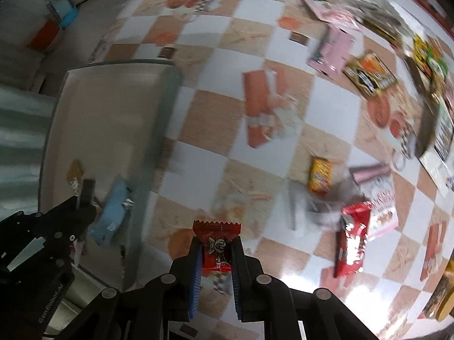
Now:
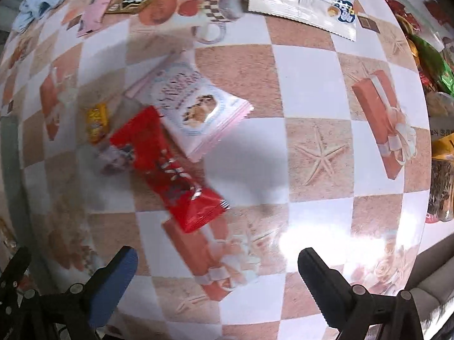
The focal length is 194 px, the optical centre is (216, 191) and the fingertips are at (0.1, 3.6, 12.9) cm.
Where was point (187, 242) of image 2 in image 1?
[328, 283]
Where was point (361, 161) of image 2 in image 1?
[414, 267]
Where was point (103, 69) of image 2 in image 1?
[334, 129]
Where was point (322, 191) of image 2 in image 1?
[394, 276]
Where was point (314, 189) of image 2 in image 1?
[392, 274]
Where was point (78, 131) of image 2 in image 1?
[294, 166]
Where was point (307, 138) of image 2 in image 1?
[403, 247]
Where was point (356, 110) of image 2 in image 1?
[425, 240]
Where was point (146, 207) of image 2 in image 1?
[321, 254]
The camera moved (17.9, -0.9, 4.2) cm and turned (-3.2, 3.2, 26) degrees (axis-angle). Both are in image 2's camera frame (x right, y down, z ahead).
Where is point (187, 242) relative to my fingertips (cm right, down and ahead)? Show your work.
Match in image 1: (328, 283)
Lens distortion: too large to triangulate
Depth: about 15.4 cm
Right of the camera = (x - centre x) * depth / focal length = (187 - 216) * 15.4 / 194 = -2.3 cm
Down from the camera = (y - centre y) * depth / focal length = (242 - 191) * 15.4 / 194 = 4.0 cm
Offset = (right, down, depth) - fingertips = (-2.3, 4.0, 15.4) - (0.1, 3.6, 12.9) = (-2.4, 0.4, 2.5) cm
Is that point where the fingertips would close? no
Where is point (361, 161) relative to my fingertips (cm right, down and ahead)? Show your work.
Match in image 1: (414, 267)
Lens distortion: too large to triangulate
Depth: about 12.8 cm
Right of the camera: about 12.2 cm
Down from the camera: about -2.5 cm
Offset = (right, down, depth) - fingertips = (12.2, -2.5, 12.8) - (0.1, 3.6, 12.9) = (12.1, -6.1, -0.1) cm
Is that point where the fingertips would close? no
